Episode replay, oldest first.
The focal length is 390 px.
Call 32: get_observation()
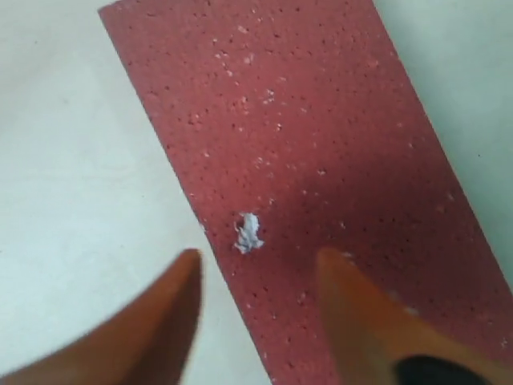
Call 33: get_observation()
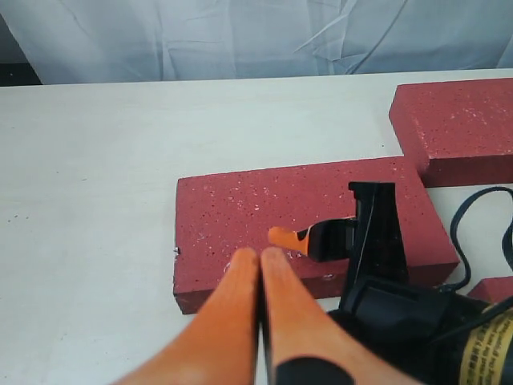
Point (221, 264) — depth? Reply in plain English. Point (221, 264) is at a depth of 13in.
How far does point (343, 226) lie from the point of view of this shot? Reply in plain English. The distance from the camera to point (343, 226) is 10in.
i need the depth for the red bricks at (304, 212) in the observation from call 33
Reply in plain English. The scene depth at the red bricks at (304, 212) in the observation from call 33 is 14in.
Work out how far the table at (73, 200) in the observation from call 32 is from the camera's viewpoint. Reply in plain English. The scene depth at the table at (73, 200) in the observation from call 32 is 9in.
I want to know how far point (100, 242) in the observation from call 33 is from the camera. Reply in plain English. From where the picture was taken, point (100, 242) in the observation from call 33 is about 16in away.
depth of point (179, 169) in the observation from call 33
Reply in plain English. Point (179, 169) in the observation from call 33 has a depth from the camera of 19in.
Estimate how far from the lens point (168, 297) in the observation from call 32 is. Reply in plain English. Point (168, 297) in the observation from call 32 appears at a camera distance of 3in.
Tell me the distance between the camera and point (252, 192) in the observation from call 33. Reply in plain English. The camera is separated from point (252, 192) in the observation from call 33 by 15in.
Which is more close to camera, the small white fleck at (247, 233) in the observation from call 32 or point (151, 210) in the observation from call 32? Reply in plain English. Between point (151, 210) in the observation from call 32 and the small white fleck at (247, 233) in the observation from call 32, the nearer to the camera turns out to be the small white fleck at (247, 233) in the observation from call 32.
